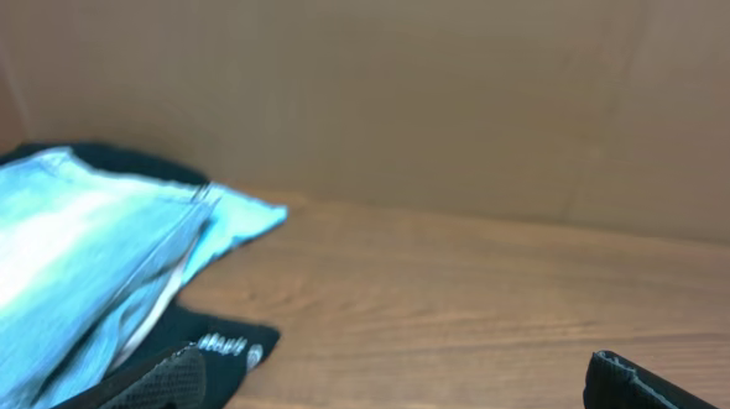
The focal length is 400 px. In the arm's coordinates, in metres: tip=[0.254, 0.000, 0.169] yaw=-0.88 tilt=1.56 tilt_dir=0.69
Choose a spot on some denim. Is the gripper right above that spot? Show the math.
Denim: at (100, 229)
Where the gripper would land: below the picture
Offset right in the picture: about -0.240 m
Offset up in the picture: about 0.240 m
Picture right, in the arm's axes = (cos(yaw), sin(yaw)) = (cos(-0.88), sin(-0.88)) = (0.637, -0.771)
Picture up, in the arm's axes = (-sin(yaw), cos(yaw)) = (0.771, 0.637)
Move = offset right * picture right + offset up * picture up = -0.240 * (0.637, -0.771) + 0.240 * (0.771, 0.637) = (0.032, 0.338) m
Target = tip + move = (0.254, 0.000) + (0.032, 0.338) = (0.286, 0.338) m
Distance to move = sqrt(0.032^2 + 0.338^2) = 0.340 m
Lined up (within 0.02 m)? 0.340 >= 0.02, so no
